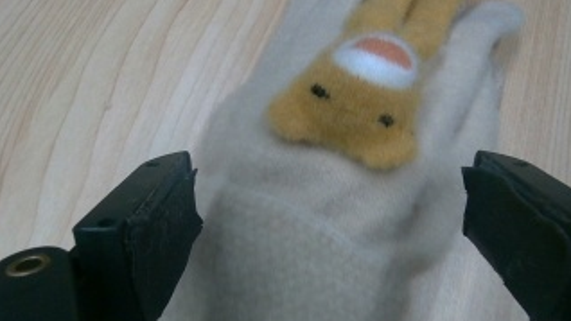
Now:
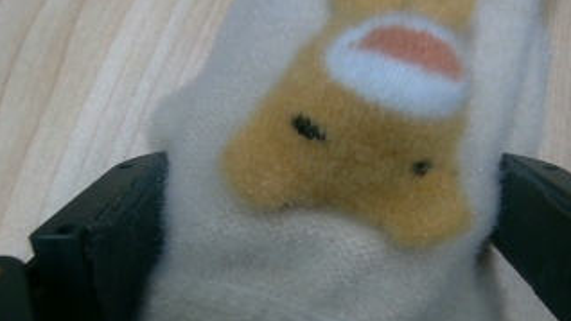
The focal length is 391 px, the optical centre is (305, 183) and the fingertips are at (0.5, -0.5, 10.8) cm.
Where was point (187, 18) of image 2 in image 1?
[246, 41]
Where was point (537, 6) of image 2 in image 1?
[490, 47]
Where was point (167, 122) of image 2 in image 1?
[230, 106]
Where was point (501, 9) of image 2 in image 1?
[465, 47]
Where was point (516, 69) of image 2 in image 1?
[472, 83]
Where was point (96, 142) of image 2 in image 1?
[179, 124]
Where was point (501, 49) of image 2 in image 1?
[462, 71]
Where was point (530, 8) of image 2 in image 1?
[485, 48]
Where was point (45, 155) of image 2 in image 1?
[144, 130]
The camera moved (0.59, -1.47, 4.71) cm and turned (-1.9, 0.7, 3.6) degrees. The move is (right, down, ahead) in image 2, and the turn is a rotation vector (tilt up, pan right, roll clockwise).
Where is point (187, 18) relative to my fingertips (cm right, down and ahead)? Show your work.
Match in image 1: (246, 41)
Lens distortion: small
Corrected for the turn = (246, 41) rotated by (1.9, -0.7, -3.6) degrees = (231, 30)
Shift in x = 231 - 187 = 44 px
Pixels from centre = 231 - 305 = -74 px
Depth = (focal length * move right - pixels from centre * move ahead) / shift = (391 * 0.59 - (-74) * 4.71) / 44 = (230.69 - (-348.54)) / 44 = 579.23 / 44 = 13.2 cm
Right of the camera = (x - centre x) * depth / focal length = (187 - 305) * 13.2 / 391 = -4.0 cm
Down from the camera = (y - centre y) * depth / focal length = (18 - 183) * 13.2 / 391 = -5.6 cm
From the fingertips = (right, down, depth) - fingertips = (-4.0, -5.6, 13.2) - (0.5, -0.5, 10.8) = (-4.5, -5.1, 2.4) cm
Would closing now pinch that exact spot? no
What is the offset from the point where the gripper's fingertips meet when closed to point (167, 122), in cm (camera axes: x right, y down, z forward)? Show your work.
Match in image 1: (230, 106)
Lens distortion: small
Corrected for the turn = (230, 106) rotated by (1.9, -0.7, -3.6) degrees = (219, 97)
Shift in x = 219 - 167 = 52 px
Pixels from centre = 219 - 305 = -86 px
Depth = (focal length * move right - pixels from centre * move ahead) / shift = (391 * 0.59 - (-86) * 4.71) / 52 = (230.69 - (-405.06)) / 52 = 635.75 / 52 = 12.2 cm
Right of the camera = (x - centre x) * depth / focal length = (167 - 305) * 12.2 / 391 = -4.3 cm
Down from the camera = (y - centre y) * depth / focal length = (122 - 183) * 12.2 / 391 = -1.9 cm
From the fingertips = (right, down, depth) - fingertips = (-4.3, -1.9, 12.2) - (0.5, -0.5, 10.8) = (-4.8, -1.4, 1.4) cm
Would closing now pinch that exact spot? no
